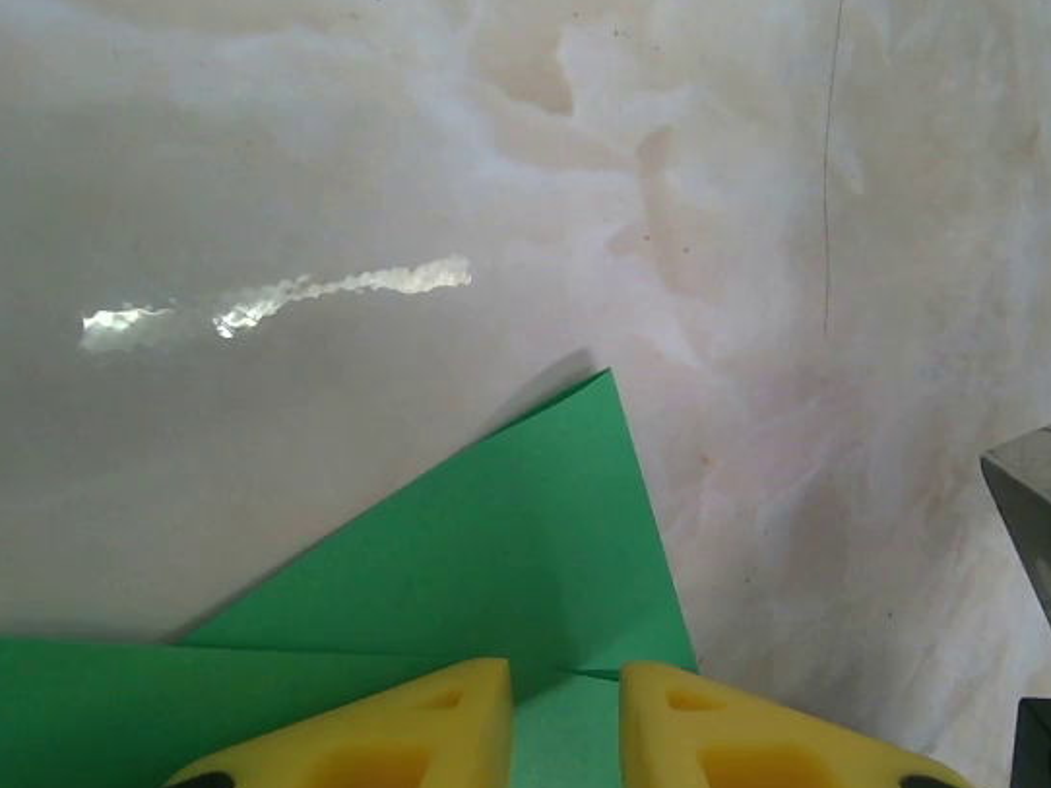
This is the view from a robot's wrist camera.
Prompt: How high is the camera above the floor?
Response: 7.1 cm.

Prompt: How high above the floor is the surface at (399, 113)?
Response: 0.0 cm.

